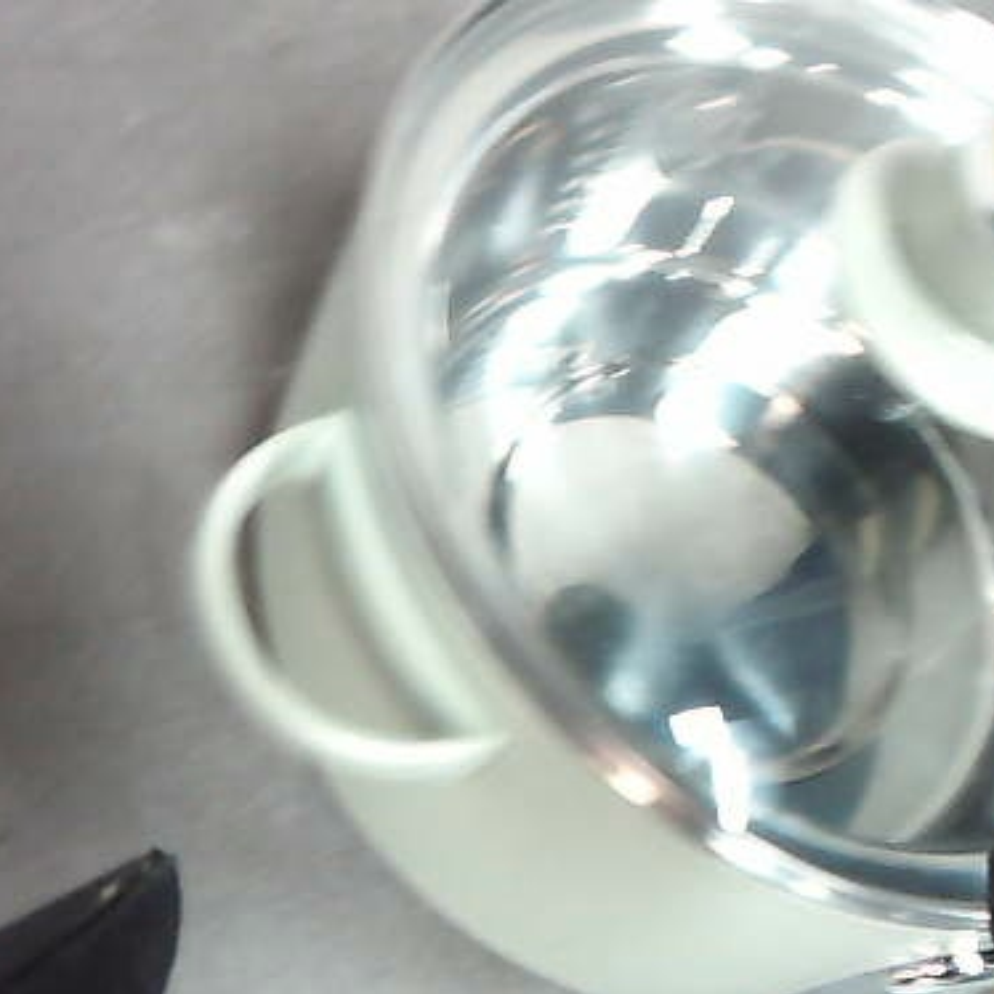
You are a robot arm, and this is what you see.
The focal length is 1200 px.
please estimate depth for the lid
(Unit: mm) Leave out the unit.
392
State the lateral offset of the lid with respect to the gripper tips. (Unit: mm) Leave out the unit. Count right as positive.
+81
